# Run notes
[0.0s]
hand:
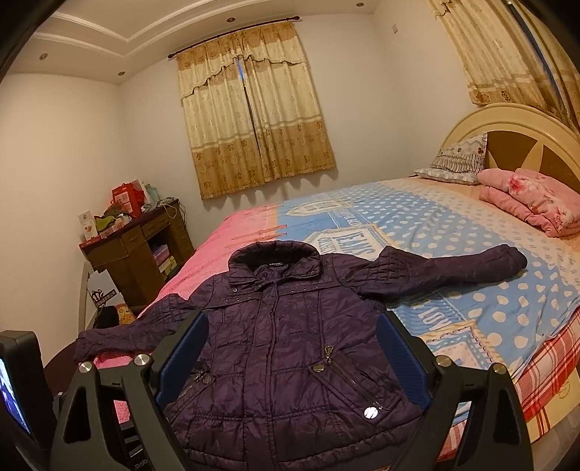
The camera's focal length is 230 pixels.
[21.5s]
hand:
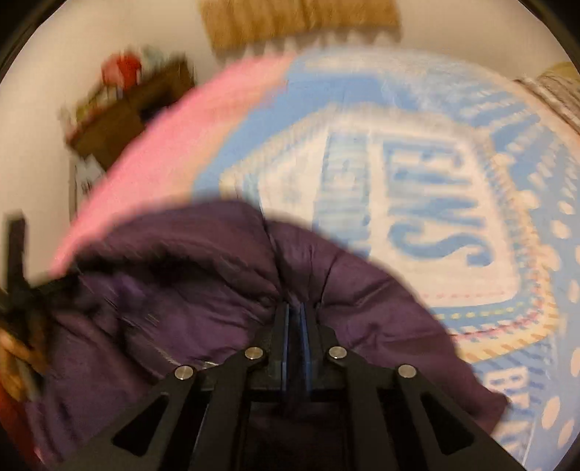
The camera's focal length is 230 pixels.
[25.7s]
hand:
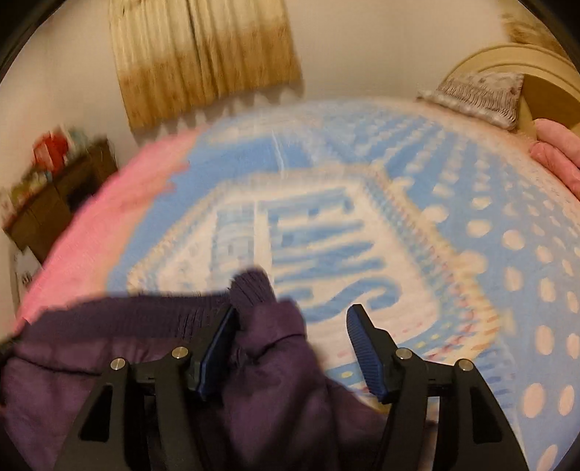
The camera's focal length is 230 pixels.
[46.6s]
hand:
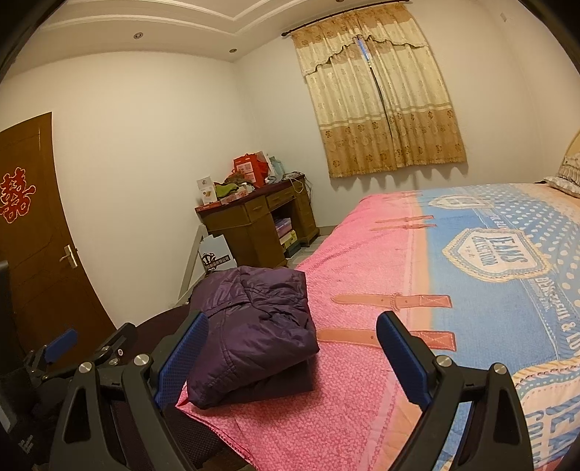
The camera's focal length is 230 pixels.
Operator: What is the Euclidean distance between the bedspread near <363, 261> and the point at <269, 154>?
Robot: 227.3 cm.
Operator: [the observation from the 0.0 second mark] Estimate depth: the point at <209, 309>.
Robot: 48.3 cm.
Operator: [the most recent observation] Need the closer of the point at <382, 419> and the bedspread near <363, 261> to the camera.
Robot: The point at <382, 419>.
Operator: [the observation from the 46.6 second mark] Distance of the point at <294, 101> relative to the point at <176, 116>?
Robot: 122.8 cm.
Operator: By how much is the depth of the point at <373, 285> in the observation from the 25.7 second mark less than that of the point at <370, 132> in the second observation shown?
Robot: 7.9 cm.
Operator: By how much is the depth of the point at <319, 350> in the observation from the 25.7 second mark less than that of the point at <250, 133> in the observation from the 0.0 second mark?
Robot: 197.8 cm.
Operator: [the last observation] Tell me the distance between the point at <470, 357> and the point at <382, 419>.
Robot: 16.2 cm.
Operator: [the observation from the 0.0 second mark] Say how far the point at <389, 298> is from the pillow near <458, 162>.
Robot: 140.5 cm.
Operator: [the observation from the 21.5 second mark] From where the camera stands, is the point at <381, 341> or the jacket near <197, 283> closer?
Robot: The point at <381, 341>.
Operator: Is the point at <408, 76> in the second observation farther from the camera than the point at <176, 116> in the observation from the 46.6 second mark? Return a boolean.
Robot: False
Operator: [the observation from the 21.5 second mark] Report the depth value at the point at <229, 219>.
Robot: 17.2 cm.
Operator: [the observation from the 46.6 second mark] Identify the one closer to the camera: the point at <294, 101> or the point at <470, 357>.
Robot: The point at <470, 357>.
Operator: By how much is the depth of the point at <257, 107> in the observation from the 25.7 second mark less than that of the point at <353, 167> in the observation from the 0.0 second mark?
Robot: 66.5 cm.
